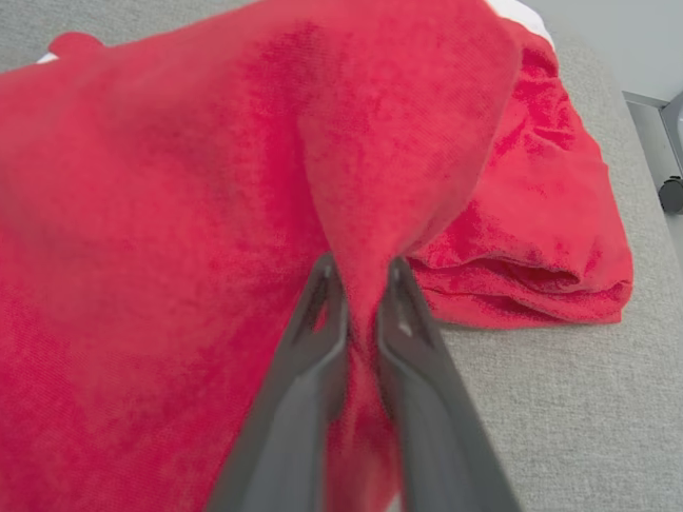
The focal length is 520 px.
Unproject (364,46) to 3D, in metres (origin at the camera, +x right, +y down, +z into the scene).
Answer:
(0.004, -0.038, 0.091)

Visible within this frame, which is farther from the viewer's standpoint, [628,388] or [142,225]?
[628,388]

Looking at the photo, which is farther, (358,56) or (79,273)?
(79,273)

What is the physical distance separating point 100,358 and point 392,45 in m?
0.093

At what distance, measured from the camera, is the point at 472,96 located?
0.097 metres

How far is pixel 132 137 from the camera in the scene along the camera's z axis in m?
0.114

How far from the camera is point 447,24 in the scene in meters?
0.093

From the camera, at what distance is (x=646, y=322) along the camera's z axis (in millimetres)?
274

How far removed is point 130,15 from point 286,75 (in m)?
0.204

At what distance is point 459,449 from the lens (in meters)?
0.064

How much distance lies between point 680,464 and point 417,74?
0.814 feet

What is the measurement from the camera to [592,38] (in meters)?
0.741

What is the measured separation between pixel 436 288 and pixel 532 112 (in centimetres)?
13.1

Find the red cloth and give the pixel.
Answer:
(142, 267)

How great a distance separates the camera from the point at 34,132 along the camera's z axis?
0.128 m

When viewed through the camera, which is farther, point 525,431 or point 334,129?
point 525,431

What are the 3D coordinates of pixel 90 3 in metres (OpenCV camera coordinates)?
(-0.126, -0.126, 0.250)

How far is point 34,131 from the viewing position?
0.128 meters
